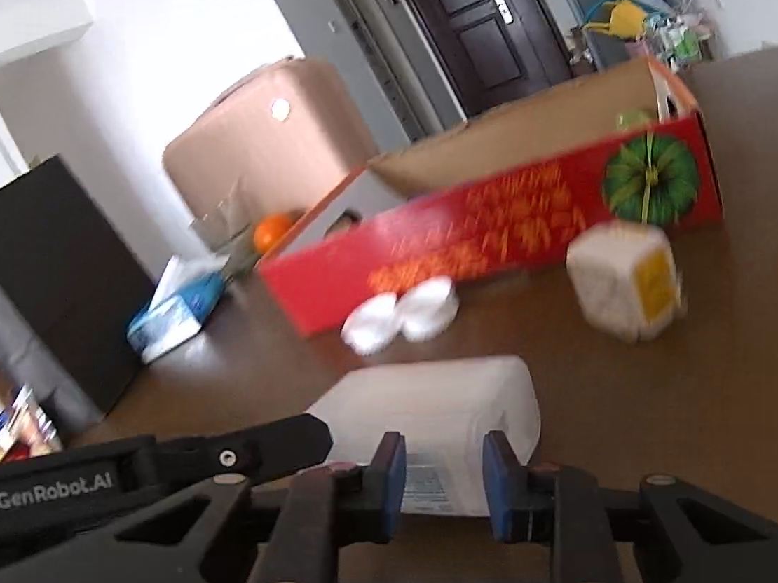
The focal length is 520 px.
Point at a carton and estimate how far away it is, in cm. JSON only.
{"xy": [629, 281], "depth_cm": 21.3}
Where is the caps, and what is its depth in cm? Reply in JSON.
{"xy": [401, 313], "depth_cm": 33.0}
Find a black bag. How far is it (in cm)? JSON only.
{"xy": [41, 293], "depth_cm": 48.8}
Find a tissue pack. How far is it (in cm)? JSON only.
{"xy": [178, 310], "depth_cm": 57.6}
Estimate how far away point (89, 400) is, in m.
0.503
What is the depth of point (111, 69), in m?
2.806
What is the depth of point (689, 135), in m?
0.248
